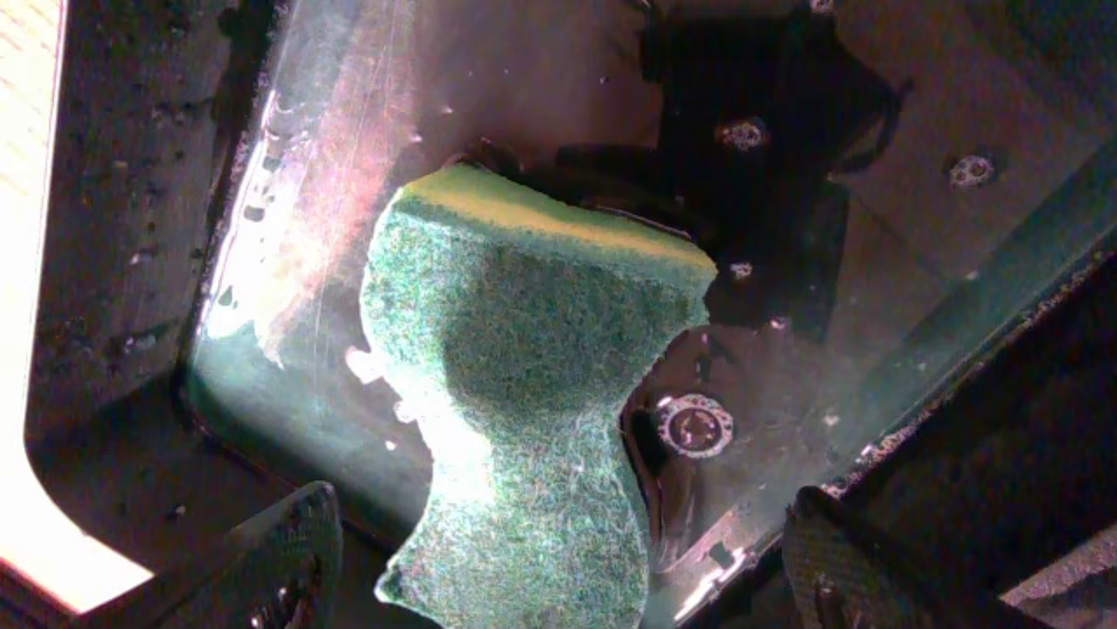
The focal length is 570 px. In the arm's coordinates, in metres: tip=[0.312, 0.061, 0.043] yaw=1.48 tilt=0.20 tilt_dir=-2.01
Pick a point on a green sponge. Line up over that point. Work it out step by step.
Green sponge: at (522, 402)
Going straight down, the gripper lands at: (580, 435)
Gap right in the image ≈ -0.011 m
Gap up in the image ≈ 0.008 m
Image right, in the arm's axes = (cos(yaw), sin(yaw)) = (cos(1.48), sin(1.48)) = (0.091, 0.996)
Image up, in the arm's axes = (-sin(yaw), cos(yaw)) = (-0.996, 0.091)
Move = gap right * image right + gap up * image up = -0.011 * (0.091, 0.996) + 0.008 * (-0.996, 0.091) = (-0.009, -0.010) m
Target = tip + move = (0.312, 0.061) + (-0.009, -0.010) = (0.303, 0.051) m
Distance to move = sqrt((-0.009)^2 + (-0.010)^2) = 0.013 m
Lined up before the move (within 0.02 m)? 0.013 < 0.02, so yes
